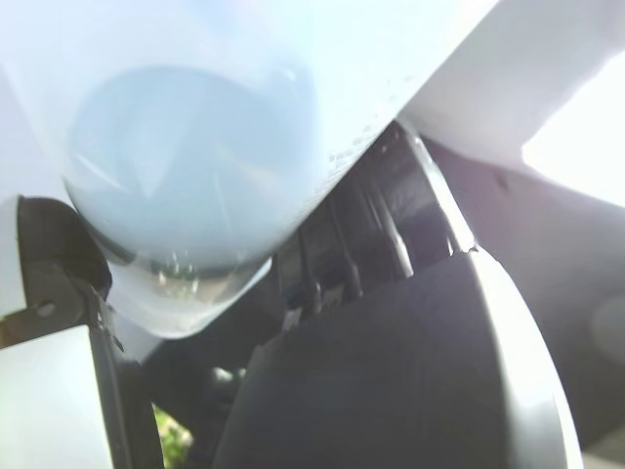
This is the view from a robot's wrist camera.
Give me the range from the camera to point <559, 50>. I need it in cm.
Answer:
36.2
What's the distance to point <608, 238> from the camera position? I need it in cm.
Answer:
53.6
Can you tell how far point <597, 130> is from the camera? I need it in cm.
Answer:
41.5
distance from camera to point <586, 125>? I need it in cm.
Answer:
41.5
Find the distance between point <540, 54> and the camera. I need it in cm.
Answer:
37.2
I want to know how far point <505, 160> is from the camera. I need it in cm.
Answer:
50.3
